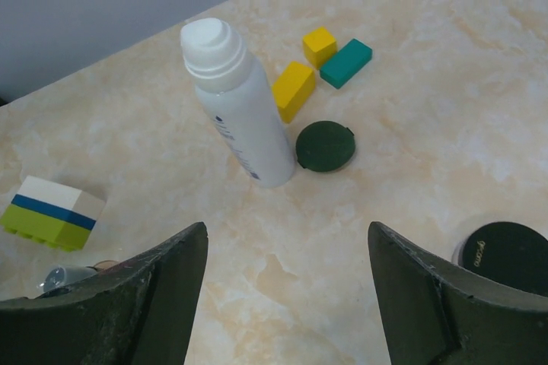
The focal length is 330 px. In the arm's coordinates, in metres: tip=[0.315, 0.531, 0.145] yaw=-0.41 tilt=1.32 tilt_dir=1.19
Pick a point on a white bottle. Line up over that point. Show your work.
White bottle: at (224, 68)
Spot straight below the gripper: (311, 278)
Offset right in the image ≈ -0.030 m
Offset up in the image ≈ 0.076 m
Image right, in the arm's axes = (cos(yaw), sin(yaw)) = (cos(-0.41), sin(-0.41)) = (0.917, -0.399)
Image up, in the arm's axes = (-sin(yaw), cos(yaw)) = (0.399, 0.917)
Move = offset right × image right + offset up × image up = -0.030 × (0.917, -0.399) + 0.076 × (0.399, 0.917) = (0.003, 0.082) m
Goal = tip + move = (0.315, 0.531) + (0.003, 0.082) = (0.318, 0.613) m
Distance to move = √(0.003² + 0.082²) = 0.082 m
Lined up before the move (within 0.02 m)? 0.082 ≥ 0.02, so no
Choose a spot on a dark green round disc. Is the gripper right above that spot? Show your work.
Dark green round disc: at (324, 147)
Spot straight below the gripper: (311, 278)
Offset right in the image ≈ 0.015 m
Offset up in the image ≈ 0.109 m
Image right, in the arm's axes = (cos(yaw), sin(yaw)) = (cos(-0.41), sin(-0.41)) = (0.917, -0.399)
Image up, in the arm's axes = (-sin(yaw), cos(yaw)) = (0.399, 0.917)
Move = offset right × image right + offset up × image up = 0.015 × (0.917, -0.399) + 0.109 × (0.399, 0.917) = (0.057, 0.094) m
Goal = tip + move = (0.315, 0.531) + (0.057, 0.094) = (0.372, 0.625) m
Distance to move = √(0.057² + 0.094²) = 0.110 m
Lined up (within 0.02 m)? 0.110 ≥ 0.02, so no
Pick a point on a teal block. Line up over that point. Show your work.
Teal block: at (354, 56)
Spot straight below the gripper: (311, 278)
Offset right in the image ≈ 0.048 m
Offset up in the image ≈ 0.203 m
Image right, in the arm's axes = (cos(yaw), sin(yaw)) = (cos(-0.41), sin(-0.41)) = (0.917, -0.399)
Image up, in the arm's axes = (-sin(yaw), cos(yaw)) = (0.399, 0.917)
Move = offset right × image right + offset up × image up = 0.048 × (0.917, -0.399) + 0.203 × (0.399, 0.917) = (0.125, 0.167) m
Goal = tip + move = (0.315, 0.531) + (0.125, 0.167) = (0.440, 0.698) m
Distance to move = √(0.125² + 0.167²) = 0.209 m
Lined up before the move (within 0.02 m)? 0.209 ≥ 0.02, so no
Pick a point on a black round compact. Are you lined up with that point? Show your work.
Black round compact: at (506, 252)
Spot straight below the gripper: (311, 278)
Offset right in the image ≈ 0.134 m
Offset up in the image ≈ 0.007 m
Image right, in the arm's axes = (cos(yaw), sin(yaw)) = (cos(-0.41), sin(-0.41)) = (0.917, -0.399)
Image up, in the arm's axes = (-sin(yaw), cos(yaw)) = (0.399, 0.917)
Move = offset right × image right + offset up × image up = 0.134 × (0.917, -0.399) + 0.007 × (0.399, 0.917) = (0.126, -0.047) m
Goal = tip + move = (0.315, 0.531) + (0.126, -0.047) = (0.441, 0.484) m
Distance to move = √(0.126² + (-0.047)²) = 0.134 m
Lined up (within 0.02 m)? 0.134 ≥ 0.02, so no
